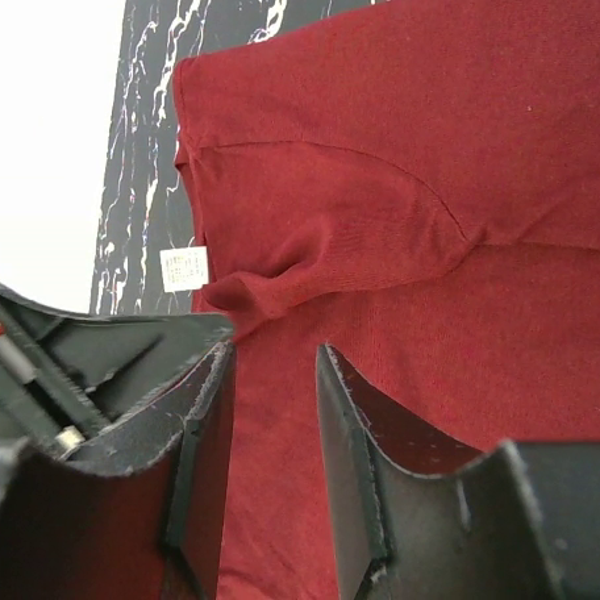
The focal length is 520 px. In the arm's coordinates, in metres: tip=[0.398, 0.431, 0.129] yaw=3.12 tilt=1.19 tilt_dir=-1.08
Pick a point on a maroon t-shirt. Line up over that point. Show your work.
Maroon t-shirt: at (440, 182)
Going straight down, the gripper lands at: (477, 345)
Error right in the image: about -0.010 m
Error up in the image: about 0.071 m
Image right, in the arm's axes = (cos(yaw), sin(yaw)) = (cos(3.12), sin(3.12)) = (-1.000, 0.022)
Image up, in the arm's axes = (-sin(yaw), cos(yaw)) = (-0.022, -1.000)
Move = error right * image right + error up * image up = -0.010 * (-1.000, 0.022) + 0.071 * (-0.022, -1.000) = (0.008, -0.071) m
New position = tip + move = (0.398, 0.431) + (0.008, -0.071) = (0.406, 0.360) m
Distance to move = sqrt(0.008^2 + (-0.071)^2) = 0.071 m
Lined up before the move (within 0.02 m)? 0.071 >= 0.02, so no
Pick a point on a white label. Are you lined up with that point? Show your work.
White label: at (183, 265)
Going straight down, the gripper lands at: (477, 345)
Error right in the image: about -0.216 m
Error up in the image: about 0.052 m
Image right, in the arm's axes = (cos(yaw), sin(yaw)) = (cos(3.12), sin(3.12)) = (-1.000, 0.022)
Image up, in the arm's axes = (-sin(yaw), cos(yaw)) = (-0.022, -1.000)
Move = error right * image right + error up * image up = -0.216 * (-1.000, 0.022) + 0.052 * (-0.022, -1.000) = (0.215, -0.057) m
New position = tip + move = (0.398, 0.431) + (0.215, -0.057) = (0.613, 0.374) m
Distance to move = sqrt(0.215^2 + (-0.057)^2) = 0.222 m
Lined up (within 0.02 m)? 0.222 >= 0.02, so no
